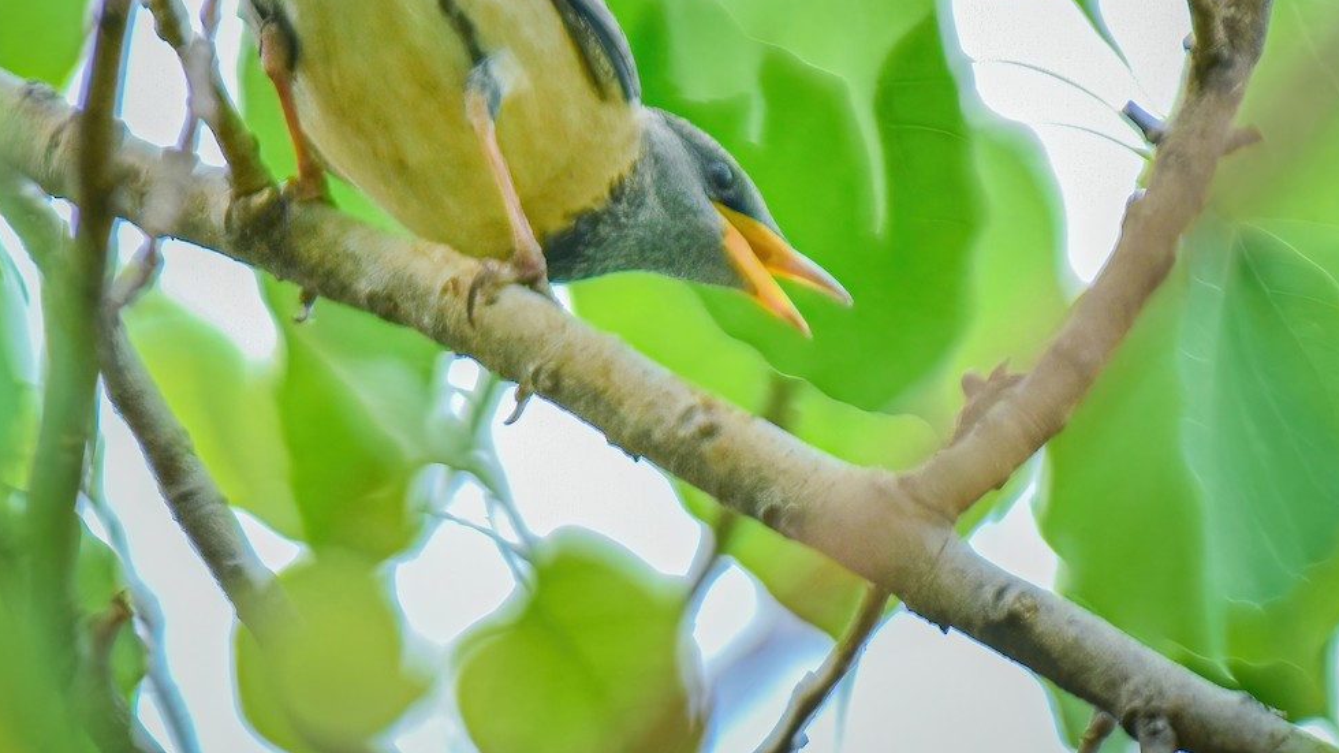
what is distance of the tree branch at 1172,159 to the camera roughly 0.514 m
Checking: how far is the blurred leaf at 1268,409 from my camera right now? roughly 0.564 m
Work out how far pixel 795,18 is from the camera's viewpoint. roughly 0.514 m
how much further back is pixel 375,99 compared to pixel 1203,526 roughly 0.197 m
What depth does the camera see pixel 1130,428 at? roughly 0.555 m
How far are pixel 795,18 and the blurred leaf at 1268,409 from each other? roughly 0.160 m
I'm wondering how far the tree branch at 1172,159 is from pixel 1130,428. roughly 0.077 m
